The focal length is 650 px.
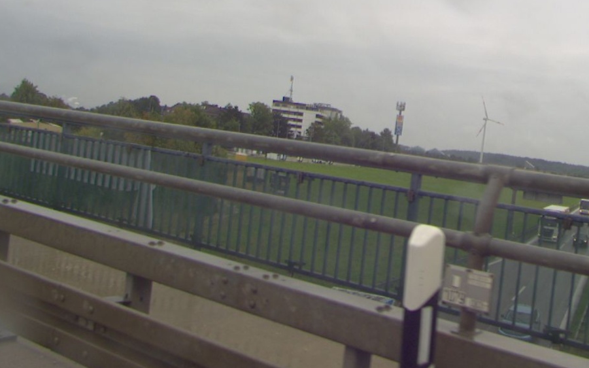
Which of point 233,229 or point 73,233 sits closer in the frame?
point 233,229

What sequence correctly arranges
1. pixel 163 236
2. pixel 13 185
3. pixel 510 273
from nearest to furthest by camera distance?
1. pixel 510 273
2. pixel 163 236
3. pixel 13 185

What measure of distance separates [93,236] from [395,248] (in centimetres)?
385

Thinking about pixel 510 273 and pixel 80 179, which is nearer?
pixel 510 273

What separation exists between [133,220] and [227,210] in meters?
1.52

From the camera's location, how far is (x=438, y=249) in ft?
16.5

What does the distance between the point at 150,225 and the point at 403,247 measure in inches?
124

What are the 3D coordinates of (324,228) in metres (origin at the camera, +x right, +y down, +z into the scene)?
(0.28, 0.38, 5.73)

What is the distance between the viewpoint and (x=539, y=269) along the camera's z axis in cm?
447

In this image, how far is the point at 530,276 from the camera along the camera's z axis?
453 cm

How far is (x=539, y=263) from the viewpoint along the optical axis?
4497 millimetres

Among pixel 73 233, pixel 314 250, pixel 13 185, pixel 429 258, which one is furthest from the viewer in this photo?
pixel 13 185

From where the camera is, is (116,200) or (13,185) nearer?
(116,200)

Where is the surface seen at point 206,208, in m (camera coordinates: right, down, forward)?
(-0.85, 0.23, 6.69)

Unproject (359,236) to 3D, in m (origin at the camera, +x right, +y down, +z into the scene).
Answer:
(0.57, 0.43, 5.49)

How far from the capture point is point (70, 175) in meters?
8.21

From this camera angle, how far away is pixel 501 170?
7.44 ft

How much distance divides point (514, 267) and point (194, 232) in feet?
11.2

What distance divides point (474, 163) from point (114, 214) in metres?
5.93

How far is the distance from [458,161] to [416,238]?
284cm

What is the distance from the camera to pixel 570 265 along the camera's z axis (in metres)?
4.34

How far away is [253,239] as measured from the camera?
629 cm

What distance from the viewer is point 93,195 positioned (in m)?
7.94
